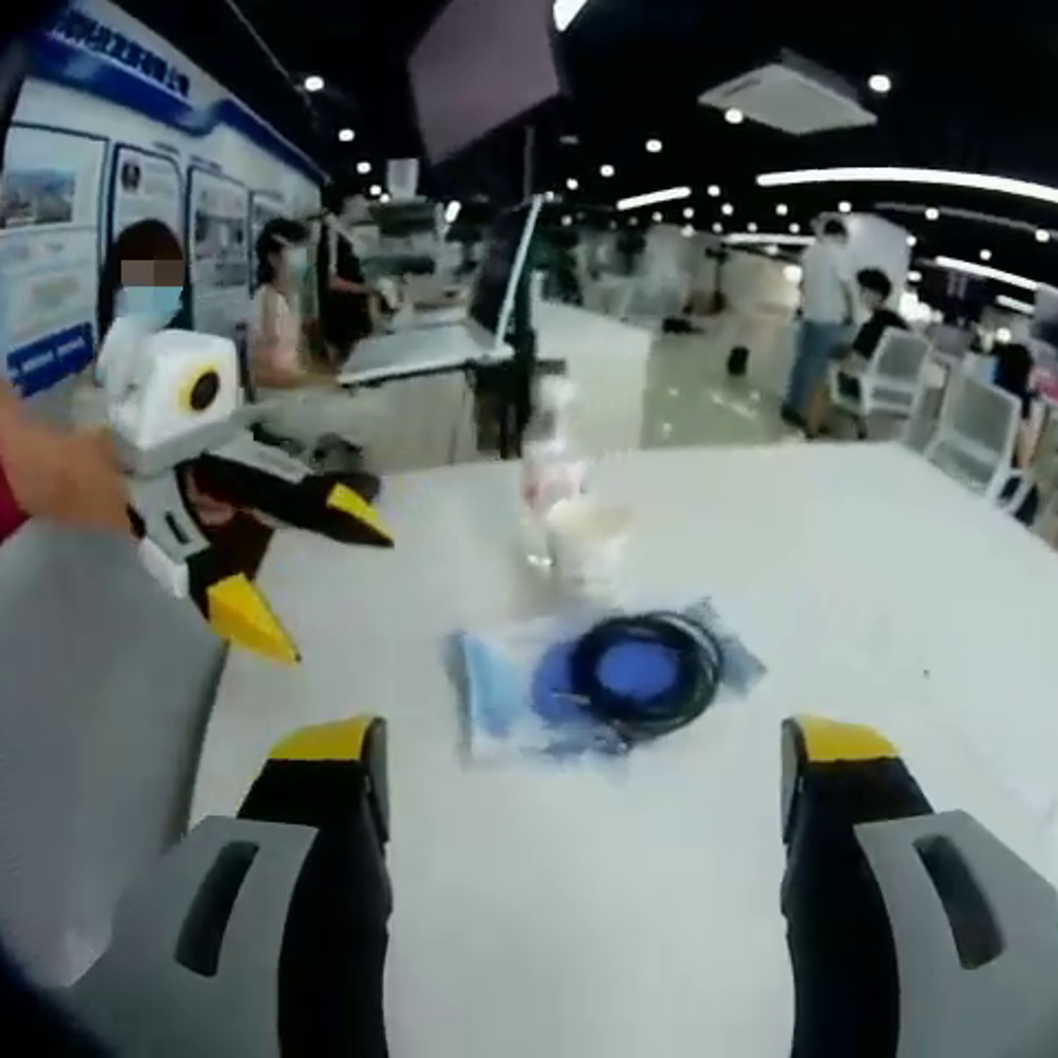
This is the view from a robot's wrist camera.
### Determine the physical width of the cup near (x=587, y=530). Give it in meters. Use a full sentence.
The true width of the cup near (x=587, y=530) is 0.06 m.

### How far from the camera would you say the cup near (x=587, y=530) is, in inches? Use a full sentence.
The camera is separated from the cup near (x=587, y=530) by 15 in.

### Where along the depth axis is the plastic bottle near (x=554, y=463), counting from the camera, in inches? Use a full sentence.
Seen from the camera, the plastic bottle near (x=554, y=463) lies at a depth of 16 in.

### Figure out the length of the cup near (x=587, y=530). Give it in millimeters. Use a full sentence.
The maximum extent of the cup near (x=587, y=530) is roughly 83 mm.

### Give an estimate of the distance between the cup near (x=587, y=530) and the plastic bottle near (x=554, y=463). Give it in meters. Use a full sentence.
The real-world distance between the cup near (x=587, y=530) and the plastic bottle near (x=554, y=463) is approximately 0.07 m.

